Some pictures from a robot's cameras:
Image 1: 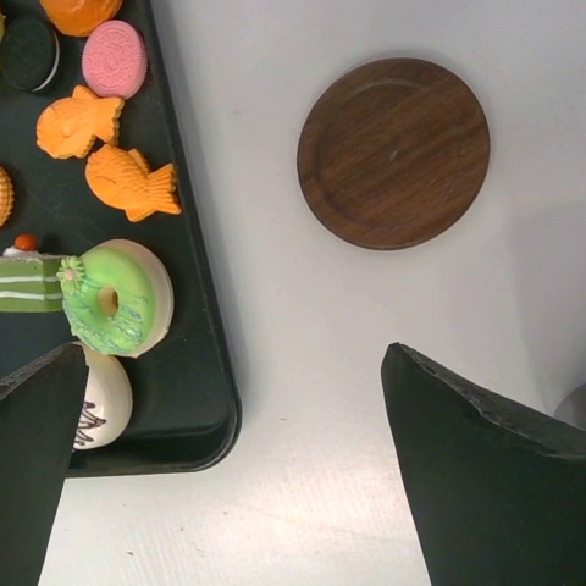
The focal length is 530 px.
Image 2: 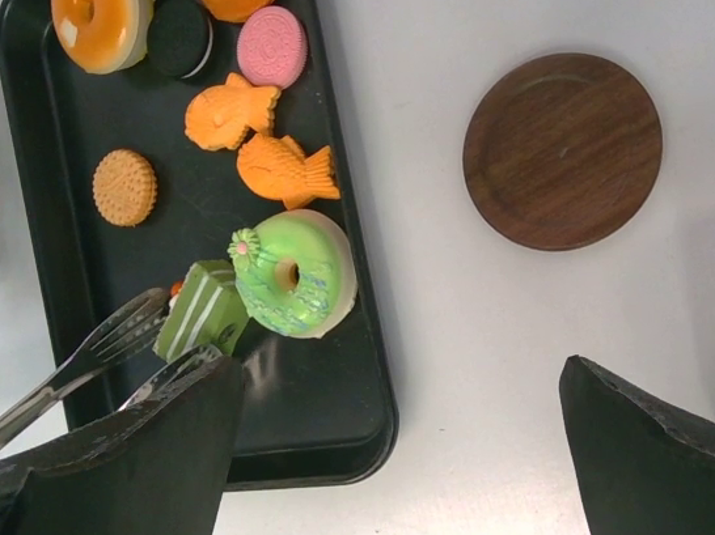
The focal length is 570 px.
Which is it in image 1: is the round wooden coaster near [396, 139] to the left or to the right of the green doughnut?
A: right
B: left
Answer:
A
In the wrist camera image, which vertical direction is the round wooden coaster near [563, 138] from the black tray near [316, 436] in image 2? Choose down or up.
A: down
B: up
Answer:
B
